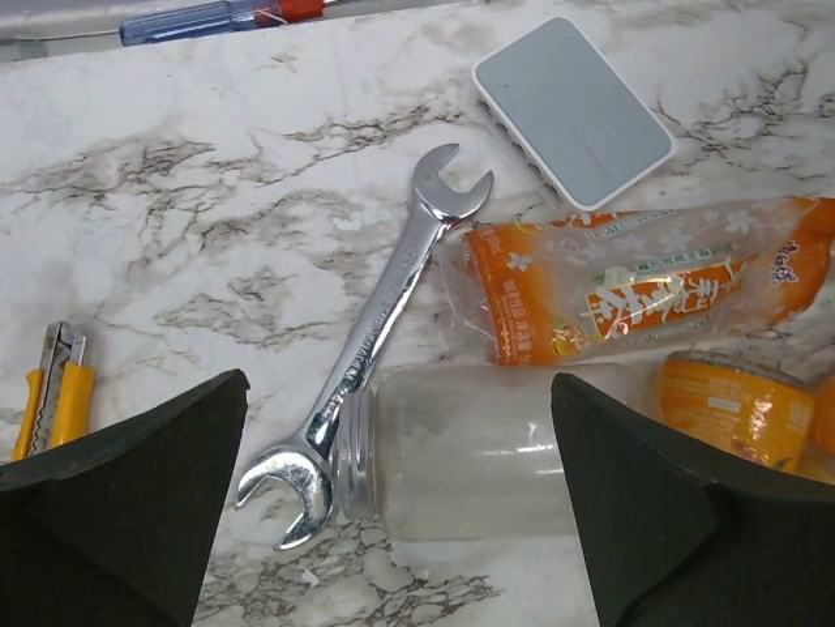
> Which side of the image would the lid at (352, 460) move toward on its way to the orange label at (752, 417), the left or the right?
right
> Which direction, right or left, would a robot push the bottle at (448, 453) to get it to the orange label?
right
